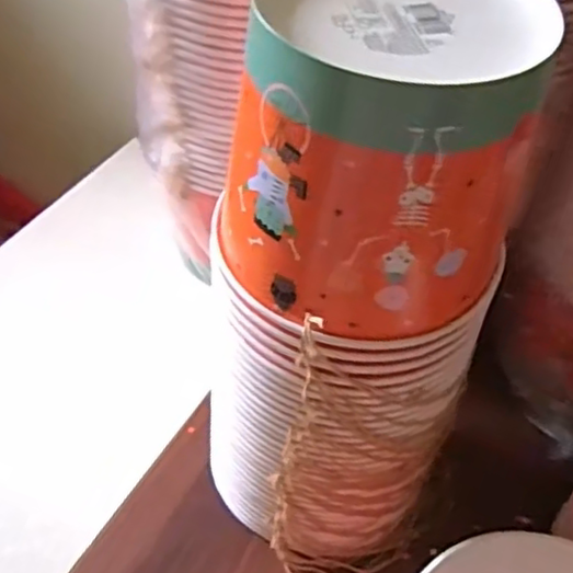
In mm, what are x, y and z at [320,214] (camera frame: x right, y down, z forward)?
(15, -31, 317)

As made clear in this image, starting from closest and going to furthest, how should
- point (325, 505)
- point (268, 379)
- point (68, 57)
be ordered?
point (268, 379), point (325, 505), point (68, 57)

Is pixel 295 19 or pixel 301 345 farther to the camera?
pixel 301 345

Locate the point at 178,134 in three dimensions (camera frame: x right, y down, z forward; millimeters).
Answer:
(-89, -125, 592)

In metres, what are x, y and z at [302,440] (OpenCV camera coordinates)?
(0.010, 0.091, 0.421)

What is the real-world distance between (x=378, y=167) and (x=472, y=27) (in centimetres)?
7.8

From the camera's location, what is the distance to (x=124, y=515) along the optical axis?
549 millimetres

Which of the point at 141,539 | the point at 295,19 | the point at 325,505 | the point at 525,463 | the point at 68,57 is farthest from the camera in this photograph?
the point at 68,57

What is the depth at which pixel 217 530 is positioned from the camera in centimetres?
55.5

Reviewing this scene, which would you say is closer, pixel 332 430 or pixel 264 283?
pixel 264 283

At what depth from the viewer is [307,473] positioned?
1.473 ft

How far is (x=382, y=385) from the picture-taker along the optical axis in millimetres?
390

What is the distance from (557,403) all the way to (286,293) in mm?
359

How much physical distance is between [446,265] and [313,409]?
0.371 ft

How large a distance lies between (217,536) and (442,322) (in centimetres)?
28.5

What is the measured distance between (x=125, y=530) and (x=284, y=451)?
18.8 cm

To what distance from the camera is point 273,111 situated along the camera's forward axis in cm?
30.9

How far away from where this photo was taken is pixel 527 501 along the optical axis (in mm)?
619

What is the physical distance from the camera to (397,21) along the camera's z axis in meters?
0.326

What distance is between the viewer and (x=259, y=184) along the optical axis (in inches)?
13.18

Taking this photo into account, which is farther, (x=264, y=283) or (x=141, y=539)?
(x=141, y=539)

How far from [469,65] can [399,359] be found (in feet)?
0.497

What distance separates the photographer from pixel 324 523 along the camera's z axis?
0.500 m
